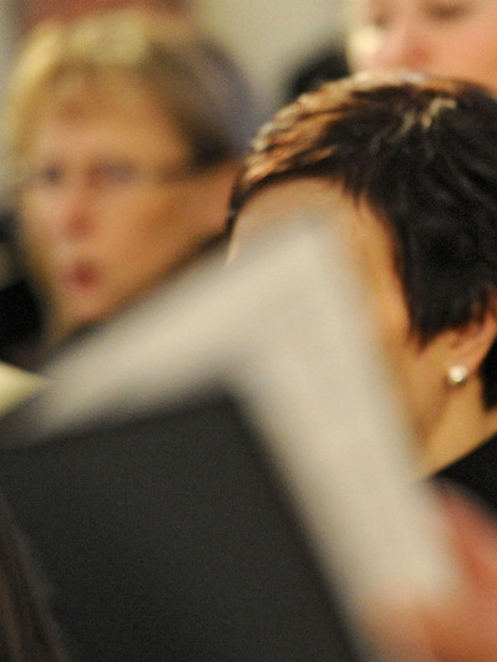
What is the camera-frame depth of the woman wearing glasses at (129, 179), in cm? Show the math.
Edges: (57, 21), (55, 346)
Real size across the line of sight ~ 20.3 cm
Size in the image = sqrt((57 - 55)**2 + (346 - 21)**2) = 325 px
Focal length ~ 6960 px
Distance from the camera = focal length * real size / size in the image = 6960 * 20.3 / 325 = 434.7 cm
